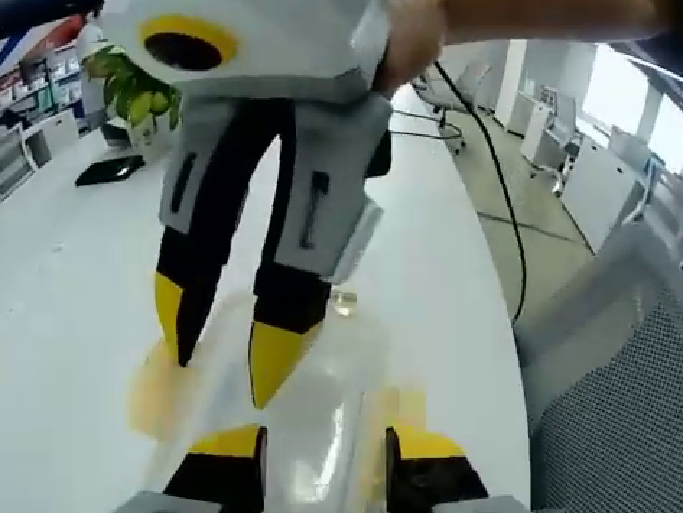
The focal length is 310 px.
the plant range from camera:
16.8 inches
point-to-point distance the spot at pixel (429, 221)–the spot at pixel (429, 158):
9.4 inches
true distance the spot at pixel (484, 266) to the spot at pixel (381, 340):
6.9 inches
